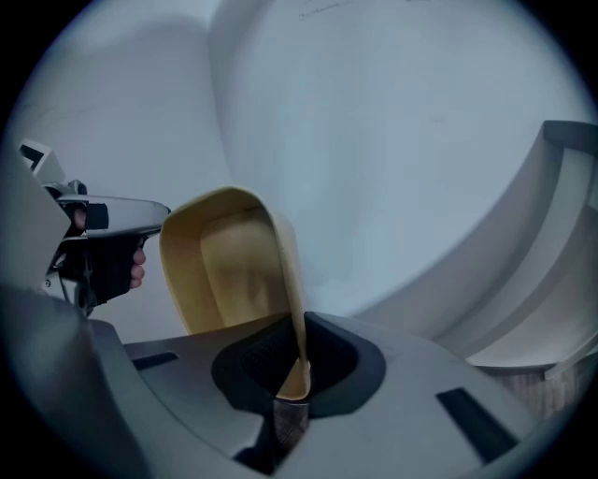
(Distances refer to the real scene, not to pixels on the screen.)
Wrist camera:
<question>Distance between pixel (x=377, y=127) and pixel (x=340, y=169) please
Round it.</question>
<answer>7 cm</answer>
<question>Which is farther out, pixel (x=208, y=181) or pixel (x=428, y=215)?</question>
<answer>Pixel (x=208, y=181)</answer>
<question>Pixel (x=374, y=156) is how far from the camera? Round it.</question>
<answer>15 cm</answer>
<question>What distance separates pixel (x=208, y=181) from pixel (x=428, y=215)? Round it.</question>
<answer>46 cm</answer>
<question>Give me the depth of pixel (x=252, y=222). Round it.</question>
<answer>13 cm</answer>
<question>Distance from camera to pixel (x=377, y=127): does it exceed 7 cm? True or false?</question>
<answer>True</answer>
